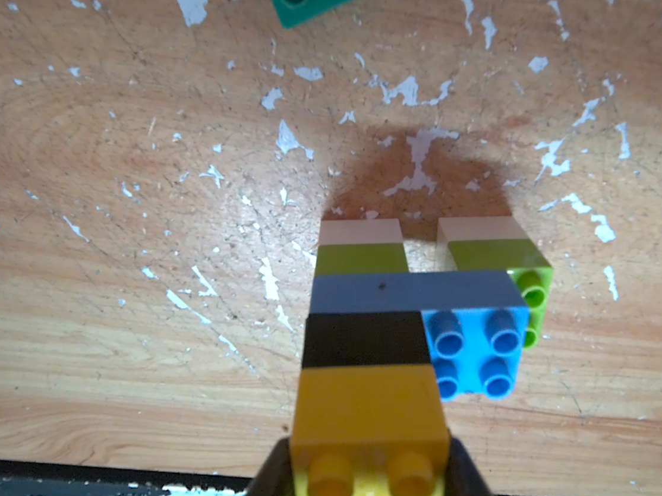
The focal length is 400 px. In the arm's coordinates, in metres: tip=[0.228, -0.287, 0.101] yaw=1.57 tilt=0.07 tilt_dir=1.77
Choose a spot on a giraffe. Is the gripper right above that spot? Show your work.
Giraffe: at (403, 318)
Spot straight below the gripper: (363, 457)
Offset right in the picture ≈ 0.013 m
Offset up in the picture ≈ 0.019 m
Picture right, in the arm's axes = (cos(yaw), sin(yaw)) = (cos(1.57), sin(1.57)) = (0.001, 1.000)
Picture up, in the arm's axes = (-sin(yaw), cos(yaw)) = (-1.000, 0.001)
Move = offset right · picture right + offset up · picture up = 0.013 · (0.001, 1.000) + 0.019 · (-1.000, 0.001) = (-0.019, 0.013) m
New position = tip + move = (0.228, -0.287) + (-0.019, 0.013) = (0.209, -0.274) m
Length of the move = √((-0.019)² + 0.013²) = 0.023 m
Lined up (within 0.02 m)? 0.023 ≥ 0.02, so no
